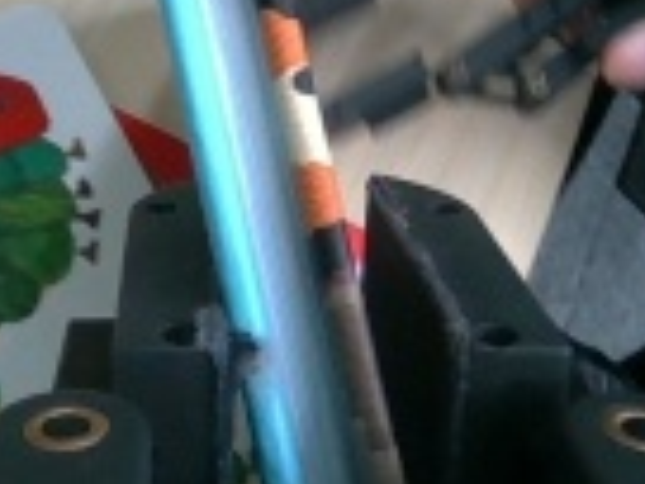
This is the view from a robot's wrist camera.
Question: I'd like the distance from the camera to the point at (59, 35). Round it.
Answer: About 29 cm

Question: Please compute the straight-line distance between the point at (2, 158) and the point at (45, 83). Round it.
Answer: About 3 cm

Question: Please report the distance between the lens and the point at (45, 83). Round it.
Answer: About 29 cm

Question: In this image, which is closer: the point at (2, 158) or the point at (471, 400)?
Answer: The point at (471, 400)

